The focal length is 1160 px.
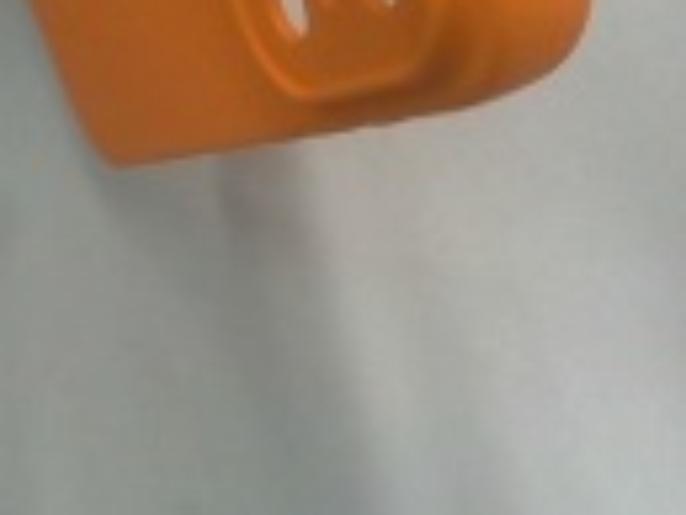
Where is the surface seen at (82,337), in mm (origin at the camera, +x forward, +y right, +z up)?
(247, -56, -17)

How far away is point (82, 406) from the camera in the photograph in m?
0.24

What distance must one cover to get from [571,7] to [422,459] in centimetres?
13.4

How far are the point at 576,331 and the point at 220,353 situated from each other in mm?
71

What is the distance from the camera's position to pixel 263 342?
23.9 cm

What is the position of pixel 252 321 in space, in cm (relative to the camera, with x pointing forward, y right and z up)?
(24.2, -1.9, -1.3)

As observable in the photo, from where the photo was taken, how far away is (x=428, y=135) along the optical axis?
0.25m

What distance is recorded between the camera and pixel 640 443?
8.60 inches

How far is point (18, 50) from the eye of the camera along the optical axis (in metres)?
0.28

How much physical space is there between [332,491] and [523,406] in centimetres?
3.9

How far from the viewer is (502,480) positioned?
21.9 cm

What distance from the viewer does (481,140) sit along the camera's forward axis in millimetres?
250

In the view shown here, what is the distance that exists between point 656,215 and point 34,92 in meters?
0.15

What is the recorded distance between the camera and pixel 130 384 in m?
0.24

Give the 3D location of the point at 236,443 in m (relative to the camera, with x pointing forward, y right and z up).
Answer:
(0.231, -0.022, -0.036)

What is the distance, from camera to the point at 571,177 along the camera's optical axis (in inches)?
9.56

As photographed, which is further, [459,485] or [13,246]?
[13,246]

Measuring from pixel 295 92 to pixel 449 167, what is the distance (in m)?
0.12

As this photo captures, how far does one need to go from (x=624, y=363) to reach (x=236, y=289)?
0.258 ft
